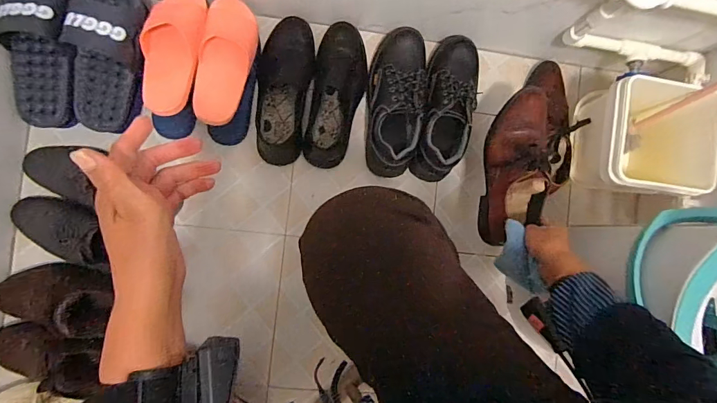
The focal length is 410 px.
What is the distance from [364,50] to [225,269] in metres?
0.516

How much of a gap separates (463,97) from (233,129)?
441 mm

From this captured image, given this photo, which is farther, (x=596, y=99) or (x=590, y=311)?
(x=596, y=99)

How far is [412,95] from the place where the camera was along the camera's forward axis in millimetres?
758

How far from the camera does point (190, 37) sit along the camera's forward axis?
0.702 m

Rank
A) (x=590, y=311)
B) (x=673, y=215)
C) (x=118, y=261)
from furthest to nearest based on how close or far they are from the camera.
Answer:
1. (x=673, y=215)
2. (x=590, y=311)
3. (x=118, y=261)

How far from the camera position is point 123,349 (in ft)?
1.001

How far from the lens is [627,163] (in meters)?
0.864

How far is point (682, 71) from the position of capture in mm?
791

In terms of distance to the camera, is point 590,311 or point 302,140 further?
point 302,140

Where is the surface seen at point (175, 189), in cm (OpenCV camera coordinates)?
(-17.1, -1.1, 38.1)

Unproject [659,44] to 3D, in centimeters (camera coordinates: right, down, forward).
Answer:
(56.3, -29.4, 76.6)

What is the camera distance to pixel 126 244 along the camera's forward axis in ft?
1.001

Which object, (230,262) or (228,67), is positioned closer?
(228,67)

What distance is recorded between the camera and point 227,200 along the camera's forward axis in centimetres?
81.2

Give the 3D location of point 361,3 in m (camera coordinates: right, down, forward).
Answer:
(0.006, -0.381, 0.789)

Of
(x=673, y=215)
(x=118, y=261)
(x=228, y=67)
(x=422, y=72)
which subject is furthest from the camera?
(x=422, y=72)

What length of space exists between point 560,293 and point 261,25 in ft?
2.398

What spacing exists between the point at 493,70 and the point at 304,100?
410mm

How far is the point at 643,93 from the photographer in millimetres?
834

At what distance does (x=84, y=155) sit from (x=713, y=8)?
0.827 m

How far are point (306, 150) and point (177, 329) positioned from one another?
0.518m

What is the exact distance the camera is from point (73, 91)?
708 millimetres
